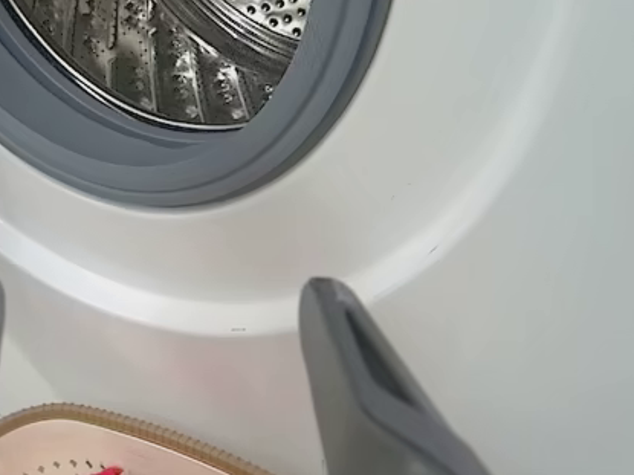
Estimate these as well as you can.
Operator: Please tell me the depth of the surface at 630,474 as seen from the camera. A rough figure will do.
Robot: 41 cm.
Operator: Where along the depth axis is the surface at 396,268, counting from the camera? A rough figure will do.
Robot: 40 cm.
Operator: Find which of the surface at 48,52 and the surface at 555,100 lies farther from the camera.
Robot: The surface at 48,52.
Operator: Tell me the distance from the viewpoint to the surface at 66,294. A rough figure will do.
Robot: 53 cm.
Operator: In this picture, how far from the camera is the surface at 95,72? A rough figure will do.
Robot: 58 cm.
